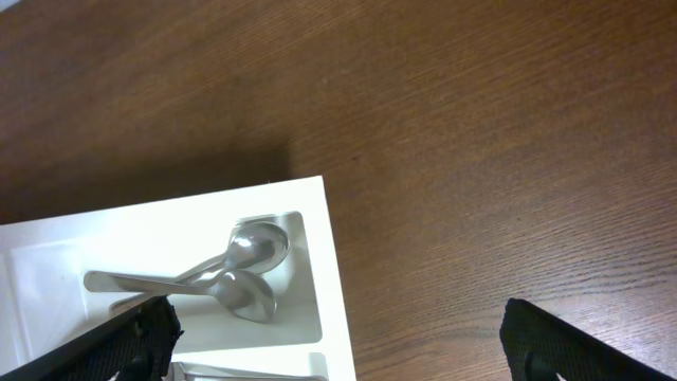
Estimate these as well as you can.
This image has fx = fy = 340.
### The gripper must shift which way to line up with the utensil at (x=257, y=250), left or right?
Left, that's it.

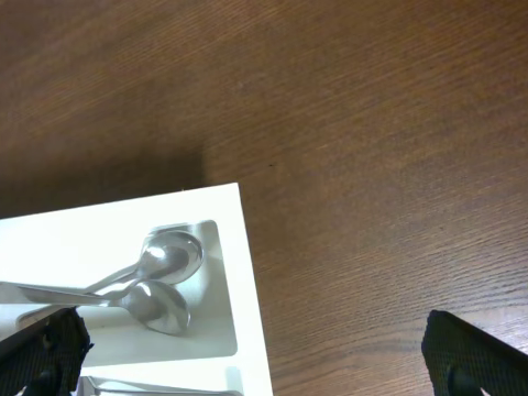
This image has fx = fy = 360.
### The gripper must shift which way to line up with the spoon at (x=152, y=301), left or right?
Left, that's it.

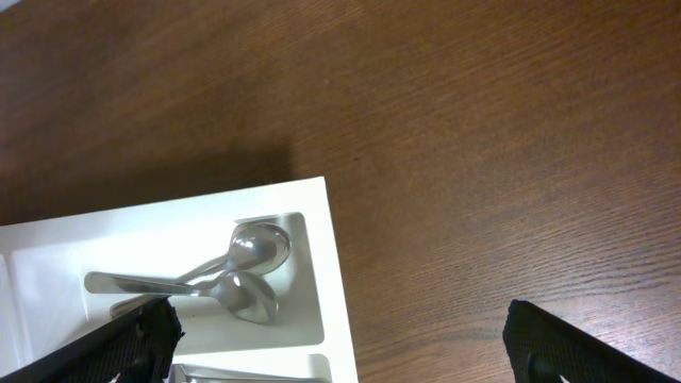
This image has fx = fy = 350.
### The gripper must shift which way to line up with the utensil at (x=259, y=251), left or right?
Left, that's it.

